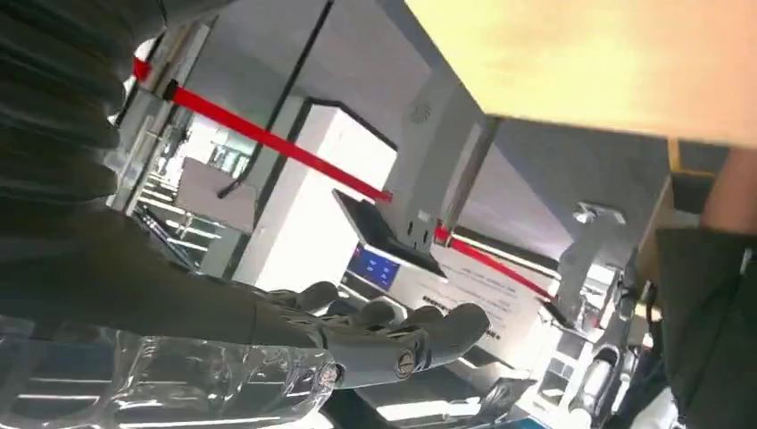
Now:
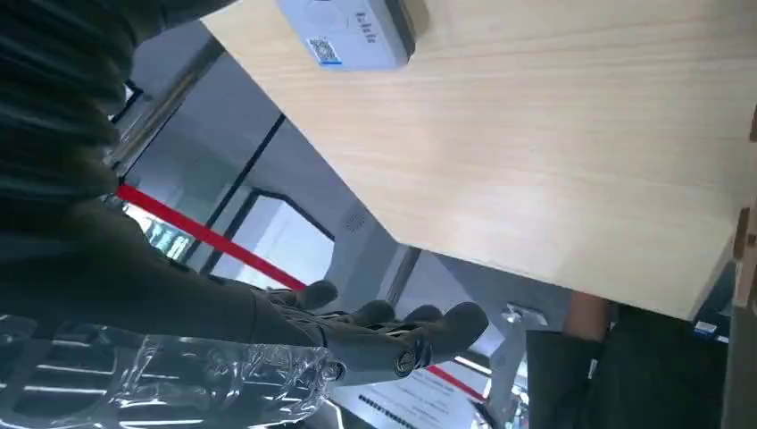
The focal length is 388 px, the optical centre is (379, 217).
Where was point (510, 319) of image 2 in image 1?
[582, 219]
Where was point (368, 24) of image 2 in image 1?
out of view
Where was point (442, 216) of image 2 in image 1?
[558, 56]
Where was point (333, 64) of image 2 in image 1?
out of view
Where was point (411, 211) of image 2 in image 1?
[512, 57]
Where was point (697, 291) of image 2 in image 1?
out of view
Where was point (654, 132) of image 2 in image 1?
out of view
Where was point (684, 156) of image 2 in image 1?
out of view
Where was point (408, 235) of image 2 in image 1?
[501, 99]
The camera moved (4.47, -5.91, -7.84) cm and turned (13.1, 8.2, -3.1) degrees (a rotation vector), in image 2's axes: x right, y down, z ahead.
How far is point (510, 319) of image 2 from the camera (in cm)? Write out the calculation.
In image 1: (582, 219)
Lens distortion: small
Without the rotation = (582, 219) rotated by (-13.1, -8.2, 3.1) degrees = (518, 316)
Disparity in x = 518 − 510 = 8 px, too small to triangulate
Depth ≈ 347.2 cm
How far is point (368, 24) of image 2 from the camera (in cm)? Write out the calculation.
In image 1: out of view, so can't triangulate
Depth ≈ 24.4 cm
